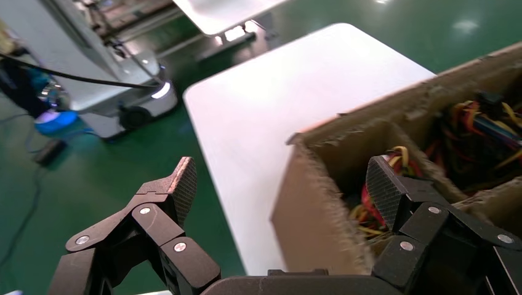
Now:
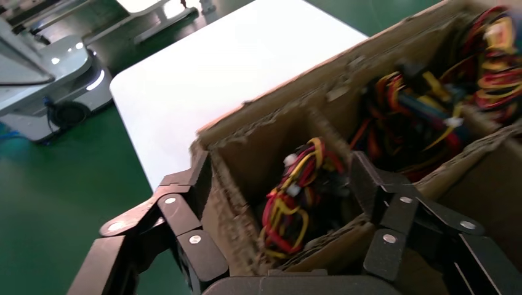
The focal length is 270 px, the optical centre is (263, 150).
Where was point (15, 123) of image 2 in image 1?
[92, 121]
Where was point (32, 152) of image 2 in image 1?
[98, 148]
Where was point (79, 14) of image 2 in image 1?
[151, 33]
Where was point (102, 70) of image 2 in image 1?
[167, 82]
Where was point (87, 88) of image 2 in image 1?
[153, 96]
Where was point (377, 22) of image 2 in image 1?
[433, 57]
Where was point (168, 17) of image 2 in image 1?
[229, 40]
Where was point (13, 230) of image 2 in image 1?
[75, 214]
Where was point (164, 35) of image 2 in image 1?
[223, 55]
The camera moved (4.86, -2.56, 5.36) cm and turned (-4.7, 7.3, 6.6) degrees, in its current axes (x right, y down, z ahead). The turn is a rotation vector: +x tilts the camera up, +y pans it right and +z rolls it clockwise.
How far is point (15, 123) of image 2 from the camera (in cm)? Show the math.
Match in image 1: (92, 121)
Lens distortion: small
With the camera's turn undone = (92, 121) rotated by (4.7, -7.3, -6.6) degrees = (33, 119)
Shift in x = 33 - 15 = 18 px
Pixels from centre = 33 - 263 = -230 px
Depth = (focal length * move right - pixels from centre * move ahead) / shift = (270 * 4.86 - (-230) * 5.36) / 18 = (1312.2 - (-1232.8)) / 18 = 2545 / 18 = 141.4 cm
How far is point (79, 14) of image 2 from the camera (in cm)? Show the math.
Match in image 1: (151, 33)
Lens distortion: small
With the camera's turn undone = (151, 33) rotated by (4.7, -7.3, -6.6) degrees = (87, 14)
Shift in x = 87 - 79 = 8 px, too small to triangulate
Depth: about 219.3 cm
